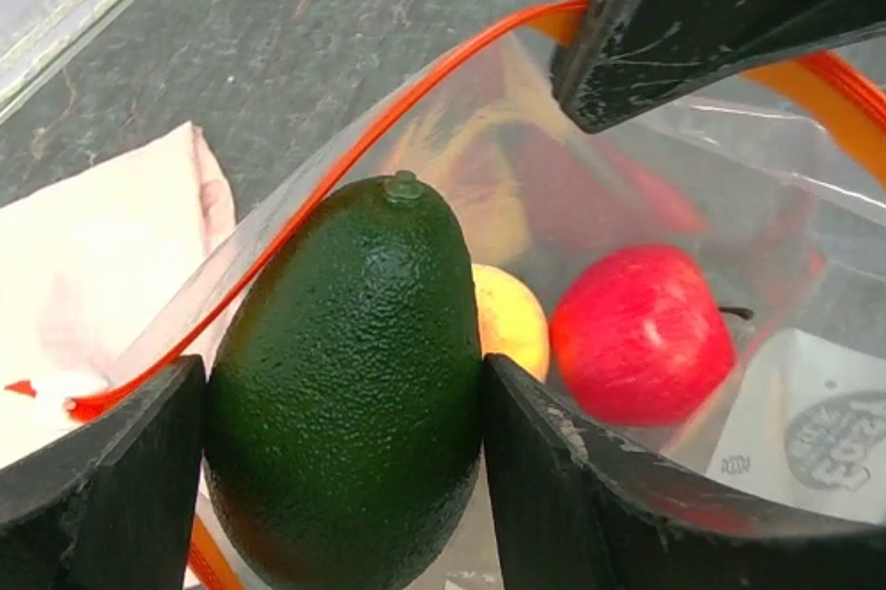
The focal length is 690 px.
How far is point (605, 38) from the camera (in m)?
0.111
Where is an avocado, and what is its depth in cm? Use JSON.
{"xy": [341, 436], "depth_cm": 12.1}
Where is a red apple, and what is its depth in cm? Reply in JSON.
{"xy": [637, 330], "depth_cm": 27.5}
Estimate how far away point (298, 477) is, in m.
0.122
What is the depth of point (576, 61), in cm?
12.0
